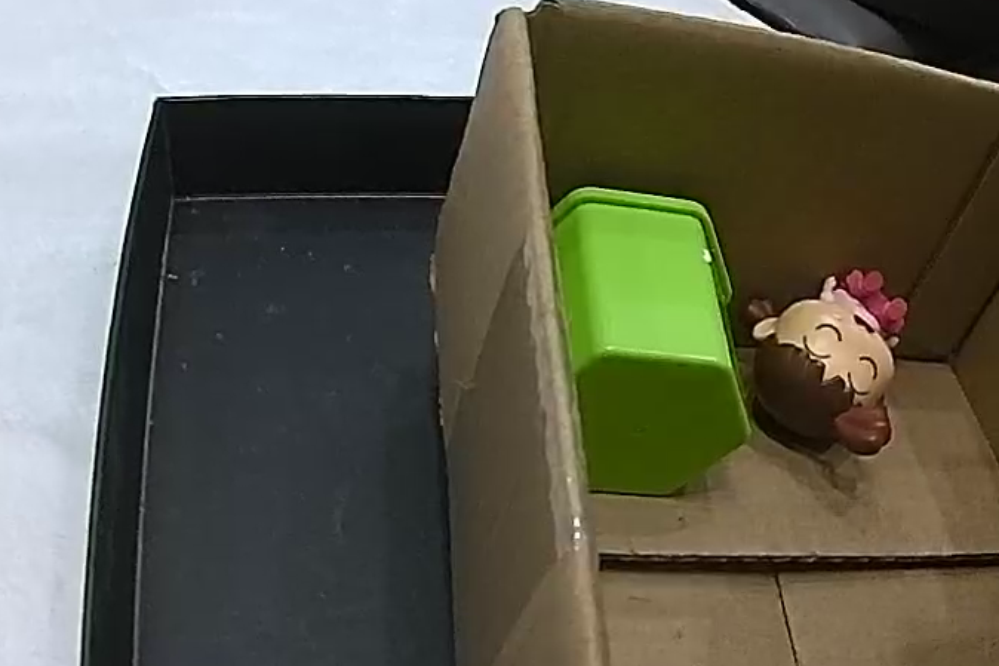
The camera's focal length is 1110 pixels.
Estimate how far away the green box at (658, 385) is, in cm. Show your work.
True size: about 7.0 cm
Edge pixels: (631, 192), (674, 492)
Apparent size = sqrt((674 - 631)^2 + (492 - 192)^2) = 303 px
Distance from the camera = focal length * true size / apparent size = 1110 * 7.0 / 303 = 25.6 cm
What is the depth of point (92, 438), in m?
0.256
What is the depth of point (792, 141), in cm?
25.0
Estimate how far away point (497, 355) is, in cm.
17.9
